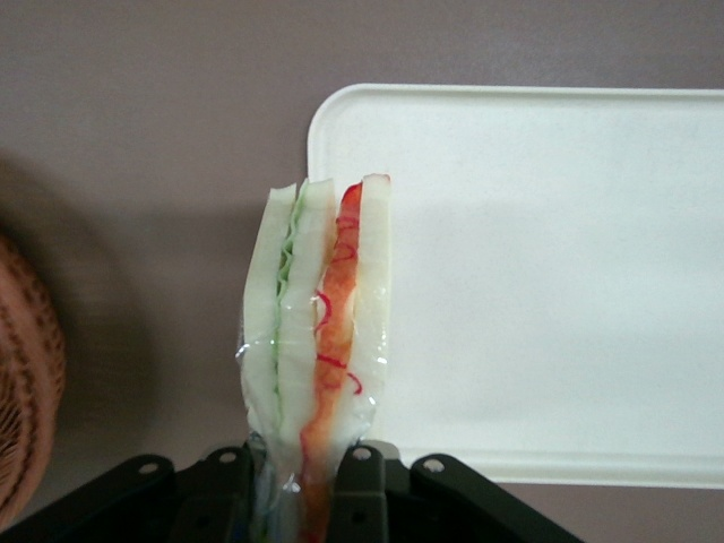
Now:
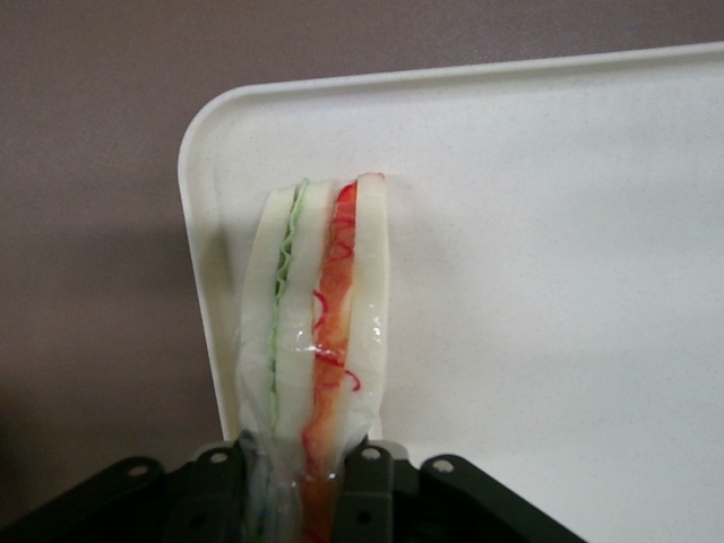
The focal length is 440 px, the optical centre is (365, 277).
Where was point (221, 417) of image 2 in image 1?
hidden
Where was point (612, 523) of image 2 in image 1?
[572, 416]
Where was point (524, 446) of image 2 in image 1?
[518, 355]
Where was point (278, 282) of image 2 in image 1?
moved
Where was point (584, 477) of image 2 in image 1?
[557, 382]
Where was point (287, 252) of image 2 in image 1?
moved
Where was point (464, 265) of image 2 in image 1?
[492, 221]
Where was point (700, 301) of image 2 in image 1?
[650, 263]
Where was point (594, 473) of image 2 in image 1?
[564, 379]
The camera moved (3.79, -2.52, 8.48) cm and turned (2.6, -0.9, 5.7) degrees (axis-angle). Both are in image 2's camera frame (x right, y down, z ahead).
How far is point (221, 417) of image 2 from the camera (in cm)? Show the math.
Same point in image 1: hidden, so can't triangulate
Estimated depth ~ 20.9 cm
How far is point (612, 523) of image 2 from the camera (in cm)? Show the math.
Same point in image 1: (572, 416)
Lens distortion: small
Corrected for the turn = (572, 416) rotated by (-2.6, 0.9, -5.7) degrees = (598, 417)
Shift in y = 417 - 523 = -106 px
Pixels from centre = 417 - 277 = 140 px
Depth = (focal length * move down - pixels from centre * move ahead) / shift = (440 * (-2.52) - 140 * 8.48) / (-106) = (-1108.8 - 1187.2) / (-106) = -2296 / (-106) = 21.7 cm
